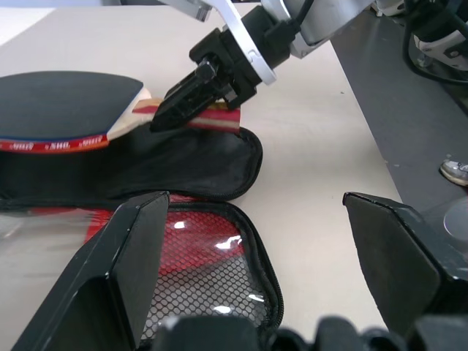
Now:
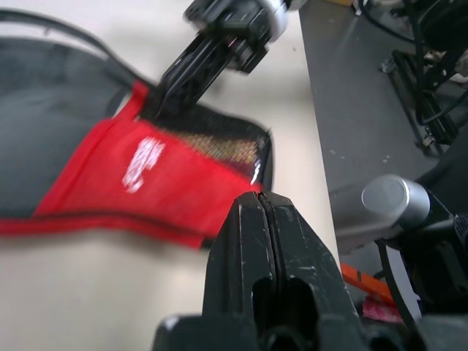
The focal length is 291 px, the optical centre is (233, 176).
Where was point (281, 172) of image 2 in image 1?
hidden
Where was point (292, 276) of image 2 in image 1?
on the gripper
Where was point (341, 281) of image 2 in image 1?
on the gripper
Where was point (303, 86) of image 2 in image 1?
[368, 137]
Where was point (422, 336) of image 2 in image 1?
on the gripper
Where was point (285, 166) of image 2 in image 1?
hidden
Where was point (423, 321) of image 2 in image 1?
on the gripper
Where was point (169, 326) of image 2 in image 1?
on the gripper
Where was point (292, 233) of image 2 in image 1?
on the gripper
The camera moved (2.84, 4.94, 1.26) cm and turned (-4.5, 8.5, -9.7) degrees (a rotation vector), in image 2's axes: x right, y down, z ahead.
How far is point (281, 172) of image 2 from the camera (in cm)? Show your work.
In image 1: hidden, so can't triangulate
Depth by eye ≈ 23.0 cm
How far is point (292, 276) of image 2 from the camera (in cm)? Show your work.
In image 1: it moves with the camera, so can't triangulate
Depth by eye ≈ 6.0 cm
